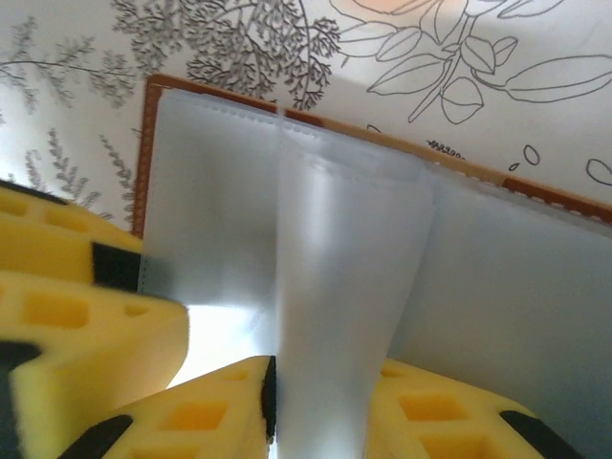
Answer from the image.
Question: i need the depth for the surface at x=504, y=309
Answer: Looks like 7.5cm.

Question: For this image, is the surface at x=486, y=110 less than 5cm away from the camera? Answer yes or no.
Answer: No.

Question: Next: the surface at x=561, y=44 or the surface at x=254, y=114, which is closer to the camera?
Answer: The surface at x=561, y=44 is closest.

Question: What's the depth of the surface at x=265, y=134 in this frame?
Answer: Its depth is about 9.3cm.

